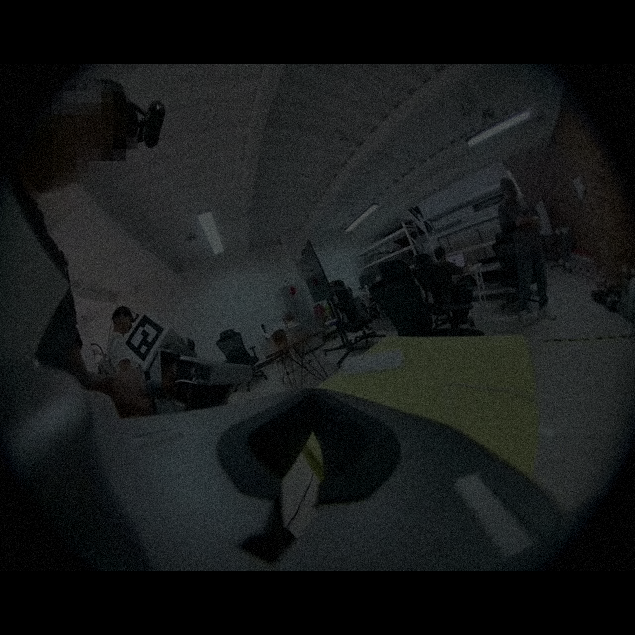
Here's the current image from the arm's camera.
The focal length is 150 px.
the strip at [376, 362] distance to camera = 0.49 m.
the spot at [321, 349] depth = 3.11 m.
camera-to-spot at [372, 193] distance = 2.74 m.
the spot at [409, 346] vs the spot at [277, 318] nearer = The spot at [409, 346].
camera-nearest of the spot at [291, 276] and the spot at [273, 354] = The spot at [273, 354].
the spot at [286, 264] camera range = 3.55 m.
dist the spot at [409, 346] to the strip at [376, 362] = 0.19 m.
